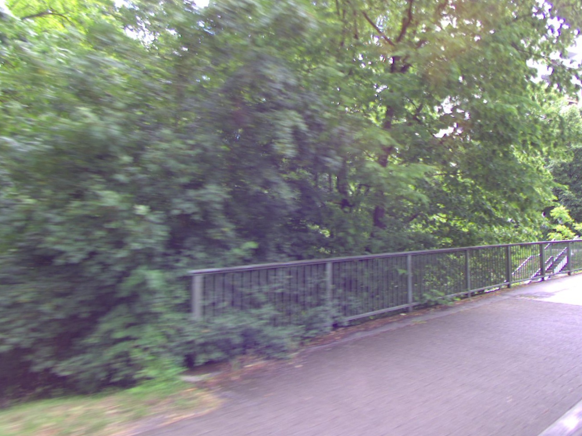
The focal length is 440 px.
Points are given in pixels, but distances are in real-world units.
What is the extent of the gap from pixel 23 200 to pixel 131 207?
1121 millimetres

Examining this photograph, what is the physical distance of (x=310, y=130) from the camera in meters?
5.47

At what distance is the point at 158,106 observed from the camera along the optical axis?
5407 millimetres

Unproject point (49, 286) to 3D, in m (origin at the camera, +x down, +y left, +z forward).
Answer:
(0.75, 2.75, 4.93)

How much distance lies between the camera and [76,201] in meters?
4.64

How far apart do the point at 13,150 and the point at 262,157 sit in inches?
107

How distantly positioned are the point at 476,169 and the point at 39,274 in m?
6.94

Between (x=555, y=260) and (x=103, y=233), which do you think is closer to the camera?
(x=103, y=233)

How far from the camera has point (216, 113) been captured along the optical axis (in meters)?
5.13

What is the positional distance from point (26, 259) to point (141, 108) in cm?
238

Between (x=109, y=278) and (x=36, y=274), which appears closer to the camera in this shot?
(x=109, y=278)

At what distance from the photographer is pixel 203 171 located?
17.2 feet

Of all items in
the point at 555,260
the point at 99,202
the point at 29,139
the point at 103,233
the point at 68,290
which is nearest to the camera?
the point at 99,202

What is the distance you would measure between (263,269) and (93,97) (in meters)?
2.69

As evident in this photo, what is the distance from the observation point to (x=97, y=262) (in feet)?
14.7

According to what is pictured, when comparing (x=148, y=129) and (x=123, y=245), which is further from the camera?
(x=148, y=129)

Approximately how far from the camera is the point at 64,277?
5438 millimetres

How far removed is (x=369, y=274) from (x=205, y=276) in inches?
122

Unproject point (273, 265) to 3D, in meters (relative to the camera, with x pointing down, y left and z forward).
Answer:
(0.55, 0.22, 5.34)

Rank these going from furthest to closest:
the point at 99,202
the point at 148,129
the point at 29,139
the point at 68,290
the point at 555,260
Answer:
the point at 555,260
the point at 148,129
the point at 68,290
the point at 29,139
the point at 99,202

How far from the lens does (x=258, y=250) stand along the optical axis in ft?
20.7

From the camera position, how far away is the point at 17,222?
16.3ft

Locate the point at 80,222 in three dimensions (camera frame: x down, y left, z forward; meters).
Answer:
(0.04, 2.23, 4.60)
